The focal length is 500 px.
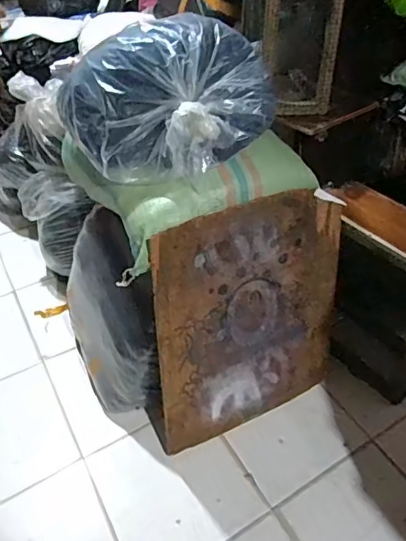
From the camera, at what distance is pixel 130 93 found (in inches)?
47.09

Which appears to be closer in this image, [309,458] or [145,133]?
[145,133]

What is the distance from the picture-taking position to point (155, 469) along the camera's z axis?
164.6 cm

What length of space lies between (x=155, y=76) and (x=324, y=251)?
74.5 centimetres

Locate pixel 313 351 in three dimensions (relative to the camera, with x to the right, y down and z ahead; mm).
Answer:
(369, 254, 1775)

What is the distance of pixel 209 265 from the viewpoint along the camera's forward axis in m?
1.337

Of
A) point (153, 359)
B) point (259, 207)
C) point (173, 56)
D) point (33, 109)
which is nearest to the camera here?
point (173, 56)

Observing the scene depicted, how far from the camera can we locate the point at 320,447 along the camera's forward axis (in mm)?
1710

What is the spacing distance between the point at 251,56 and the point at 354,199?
0.676m

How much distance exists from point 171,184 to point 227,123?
0.207 metres

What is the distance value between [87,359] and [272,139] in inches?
38.26

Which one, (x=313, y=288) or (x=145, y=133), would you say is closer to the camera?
(x=145, y=133)

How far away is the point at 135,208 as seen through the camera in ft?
4.087

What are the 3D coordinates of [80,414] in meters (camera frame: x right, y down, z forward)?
(-0.407, 0.458, 1.769)

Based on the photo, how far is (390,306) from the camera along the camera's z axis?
66.46 inches

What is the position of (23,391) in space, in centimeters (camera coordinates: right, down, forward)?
(-62.4, 40.3, 183.1)

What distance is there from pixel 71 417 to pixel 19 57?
66.97 inches

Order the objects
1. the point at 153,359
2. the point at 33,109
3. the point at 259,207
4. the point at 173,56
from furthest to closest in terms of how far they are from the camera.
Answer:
1. the point at 33,109
2. the point at 153,359
3. the point at 259,207
4. the point at 173,56

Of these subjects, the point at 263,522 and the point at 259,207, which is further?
the point at 263,522

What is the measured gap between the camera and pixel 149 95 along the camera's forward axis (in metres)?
1.183

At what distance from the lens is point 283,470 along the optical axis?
166.2 centimetres

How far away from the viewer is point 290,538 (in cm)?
153.7

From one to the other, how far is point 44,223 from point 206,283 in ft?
3.176
